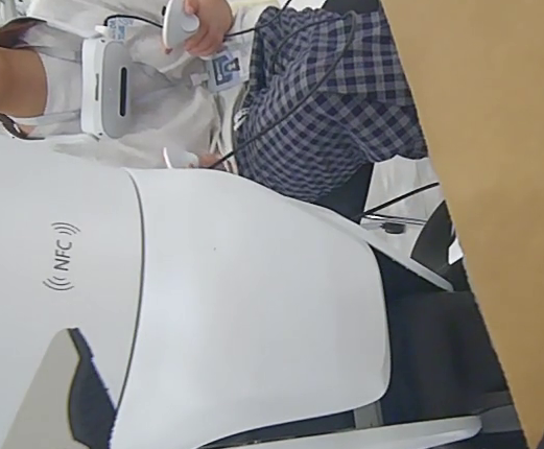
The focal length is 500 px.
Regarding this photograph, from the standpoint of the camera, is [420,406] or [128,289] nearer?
[128,289]

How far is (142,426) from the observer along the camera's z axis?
278 millimetres

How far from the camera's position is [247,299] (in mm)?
310

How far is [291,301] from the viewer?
0.326m

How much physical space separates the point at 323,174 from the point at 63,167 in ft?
2.012

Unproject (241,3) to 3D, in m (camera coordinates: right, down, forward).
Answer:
(-0.057, -0.417, 1.034)

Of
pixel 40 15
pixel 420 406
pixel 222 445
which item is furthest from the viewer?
pixel 40 15

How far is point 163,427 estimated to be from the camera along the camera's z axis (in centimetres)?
28.2

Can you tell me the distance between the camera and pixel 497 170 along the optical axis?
155 millimetres

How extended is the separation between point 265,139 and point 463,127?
683 millimetres

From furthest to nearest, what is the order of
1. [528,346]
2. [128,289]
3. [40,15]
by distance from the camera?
[40,15] > [128,289] > [528,346]

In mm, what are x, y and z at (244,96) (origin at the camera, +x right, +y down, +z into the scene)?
(-51, -234, 994)

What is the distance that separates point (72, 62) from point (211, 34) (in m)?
0.237

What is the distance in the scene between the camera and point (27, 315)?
25.8 cm

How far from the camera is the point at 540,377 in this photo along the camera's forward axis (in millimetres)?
129

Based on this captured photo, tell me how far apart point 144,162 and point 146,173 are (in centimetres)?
65.9

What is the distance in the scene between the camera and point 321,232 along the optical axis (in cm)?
37.1

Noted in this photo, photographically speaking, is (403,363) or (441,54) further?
(403,363)

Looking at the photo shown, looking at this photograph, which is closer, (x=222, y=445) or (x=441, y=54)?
(x=441, y=54)

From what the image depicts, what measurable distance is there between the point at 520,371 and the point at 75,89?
924mm

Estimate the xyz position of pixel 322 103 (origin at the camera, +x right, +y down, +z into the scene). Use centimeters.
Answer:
(6.7, -16.3, 71.1)

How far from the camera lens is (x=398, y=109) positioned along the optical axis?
681mm

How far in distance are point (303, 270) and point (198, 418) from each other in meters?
0.117
